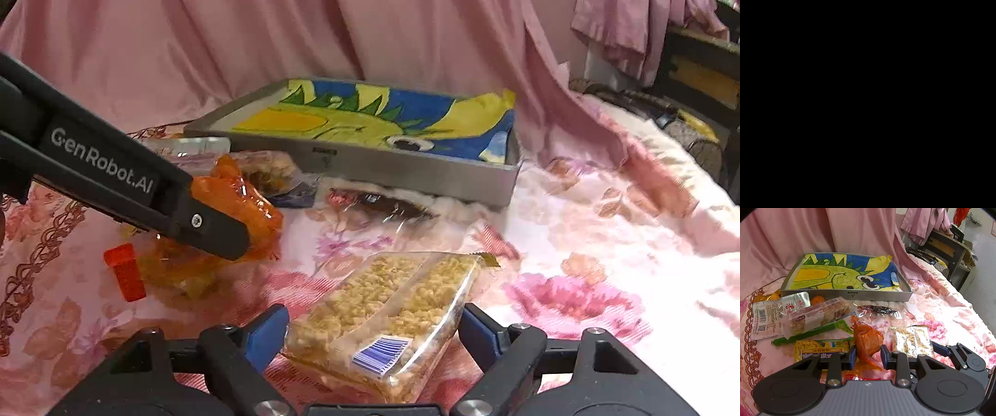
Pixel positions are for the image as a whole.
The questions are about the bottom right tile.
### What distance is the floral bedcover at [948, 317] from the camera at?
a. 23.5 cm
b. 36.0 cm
b

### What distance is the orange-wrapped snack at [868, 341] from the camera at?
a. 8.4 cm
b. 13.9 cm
b

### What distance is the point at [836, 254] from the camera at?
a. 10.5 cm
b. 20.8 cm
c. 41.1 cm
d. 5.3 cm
c

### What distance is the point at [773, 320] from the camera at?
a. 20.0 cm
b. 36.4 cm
a

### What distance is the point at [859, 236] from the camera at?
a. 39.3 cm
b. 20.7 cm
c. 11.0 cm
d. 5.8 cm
a

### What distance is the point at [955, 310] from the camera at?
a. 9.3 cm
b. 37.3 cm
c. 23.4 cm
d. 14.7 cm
b

